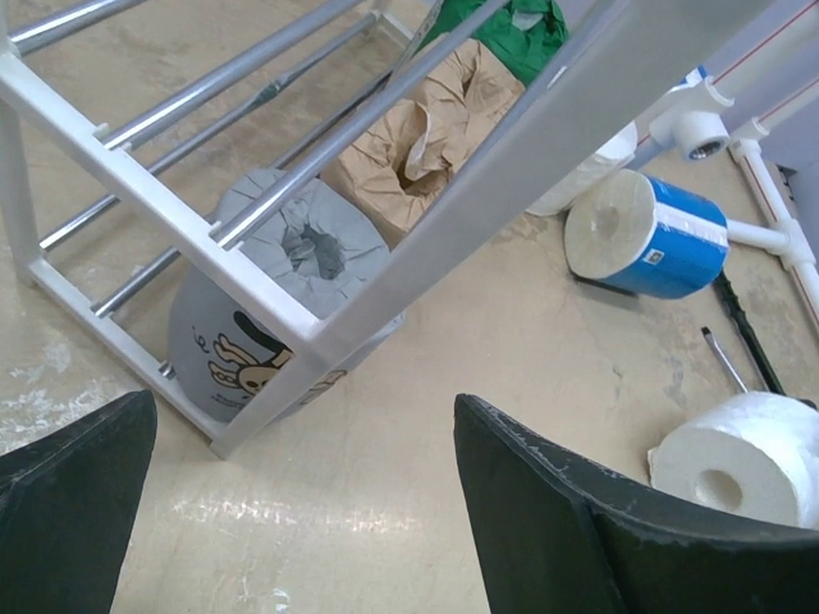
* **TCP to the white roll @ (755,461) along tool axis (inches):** 4.5
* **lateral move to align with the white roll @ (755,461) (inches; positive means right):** 13.2
